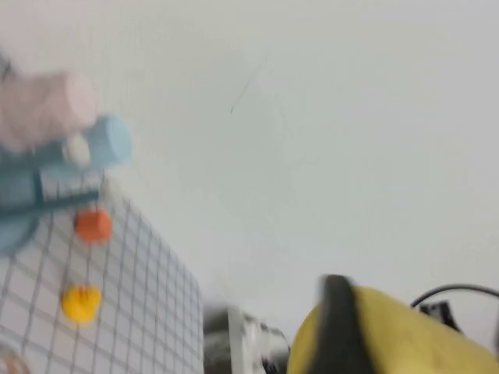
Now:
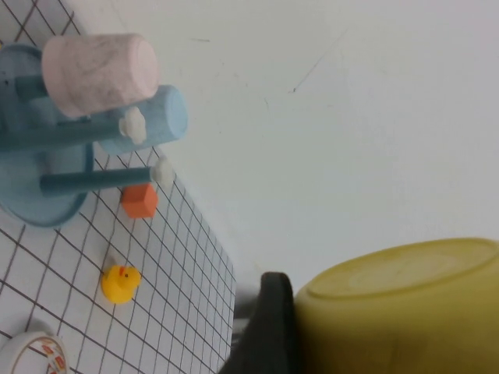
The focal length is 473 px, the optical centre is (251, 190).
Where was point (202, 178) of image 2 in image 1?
[156, 198]
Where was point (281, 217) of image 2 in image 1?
[236, 228]
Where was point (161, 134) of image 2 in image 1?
[105, 159]
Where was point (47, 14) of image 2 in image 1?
out of view
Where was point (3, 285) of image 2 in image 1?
out of view
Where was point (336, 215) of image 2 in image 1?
[287, 220]
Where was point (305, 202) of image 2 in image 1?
[257, 210]
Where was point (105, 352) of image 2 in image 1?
[73, 371]
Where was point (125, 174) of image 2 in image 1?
[74, 198]
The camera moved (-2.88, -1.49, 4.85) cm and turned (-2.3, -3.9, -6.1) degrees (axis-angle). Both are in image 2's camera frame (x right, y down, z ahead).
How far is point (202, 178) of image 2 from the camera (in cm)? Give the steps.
Match in image 1: (156, 198)
Lens distortion: small
Without the rotation = (156, 198) rotated by (2.3, 3.9, 6.1) degrees = (190, 171)
Shift in x = 190 − 202 = -12 px
Pixels from centre = 190 − 251 = -61 px
Depth = (focal length × move right − pixels from centre × move ahead) ÷ shift = (473 × (-2.88) − (-61) × 4.85) ÷ (-12) = (-1362.24 − (-295.85)) ÷ (-12) = -1066.39 ÷ (-12) = 88.9 cm
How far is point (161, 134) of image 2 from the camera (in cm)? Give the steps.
Match in image 1: (105, 159)
Lens distortion: small
Without the rotation = (105, 159) rotated by (2.3, 3.9, 6.1) degrees = (144, 127)
Shift in x = 144 − 161 = -17 px
Pixels from centre = 144 − 251 = -107 px
Depth = (focal length × move right − pixels from centre × move ahead) ÷ shift = (473 × (-2.88) − (-107) × 4.85) ÷ (-17) = (-1362.24 − (-518.95)) ÷ (-17) = -843.29 ÷ (-17) = 49.6 cm
